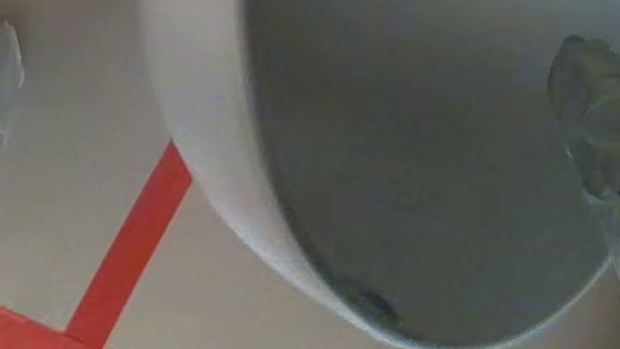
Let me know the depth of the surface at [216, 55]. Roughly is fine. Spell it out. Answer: eighty-three millimetres
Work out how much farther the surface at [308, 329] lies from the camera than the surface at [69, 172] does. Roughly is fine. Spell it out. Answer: fifty-two millimetres
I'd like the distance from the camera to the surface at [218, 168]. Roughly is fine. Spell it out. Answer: ninety-two millimetres
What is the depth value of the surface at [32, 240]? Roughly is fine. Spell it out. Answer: one hundred twenty-seven millimetres
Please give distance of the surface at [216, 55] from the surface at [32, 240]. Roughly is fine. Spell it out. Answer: sixty-four millimetres
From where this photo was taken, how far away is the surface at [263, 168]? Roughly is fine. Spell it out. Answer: eighty millimetres
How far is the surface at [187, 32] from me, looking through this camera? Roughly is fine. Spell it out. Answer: eighty-eight millimetres
